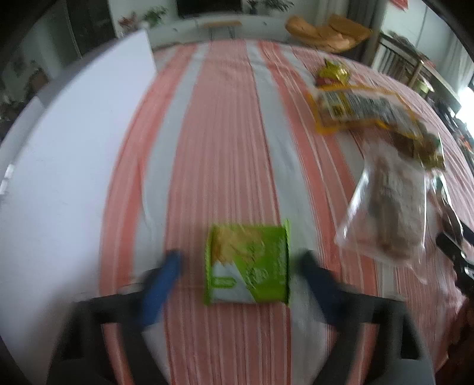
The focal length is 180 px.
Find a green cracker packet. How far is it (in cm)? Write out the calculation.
Position in the image: (248, 265)
Endpoints: (204, 263), (289, 262)
Span in pixels = √((289 − 204)² + (263 − 262)²) = 85 px
Actual span ≈ 5.1 cm
Depth = focal length × actual span ÷ span in pixels = 180 × 5.1 ÷ 85 = 10.8 cm
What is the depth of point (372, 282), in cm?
10.6
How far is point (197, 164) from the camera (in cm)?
15.2
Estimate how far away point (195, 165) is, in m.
0.152
